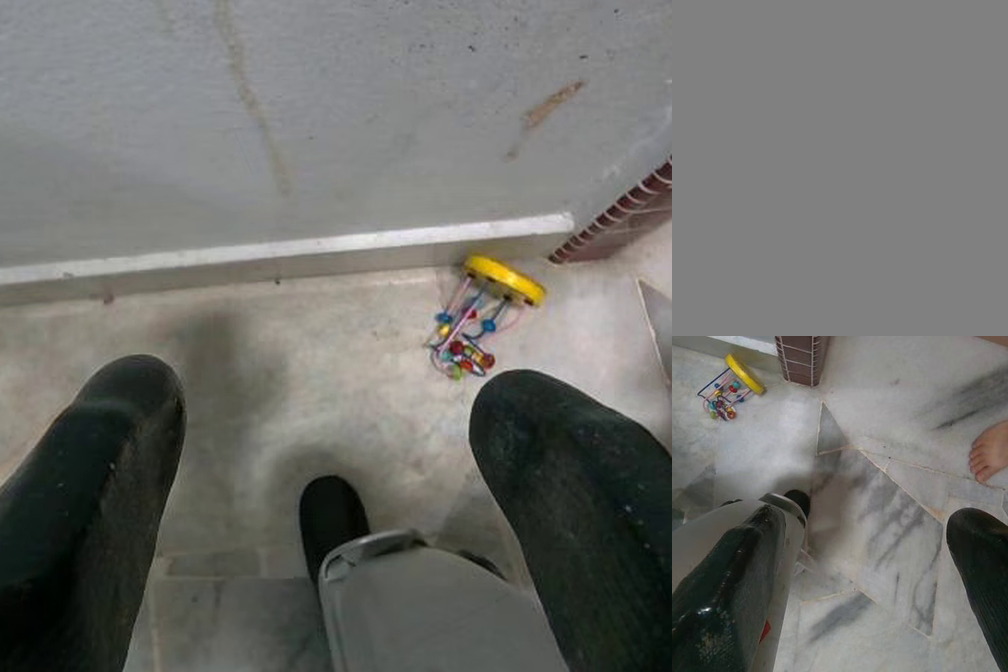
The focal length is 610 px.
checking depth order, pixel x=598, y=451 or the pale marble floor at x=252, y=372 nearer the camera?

Pixel x=598, y=451

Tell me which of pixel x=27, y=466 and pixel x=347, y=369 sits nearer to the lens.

Pixel x=27, y=466

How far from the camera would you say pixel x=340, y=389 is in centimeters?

67.8 cm

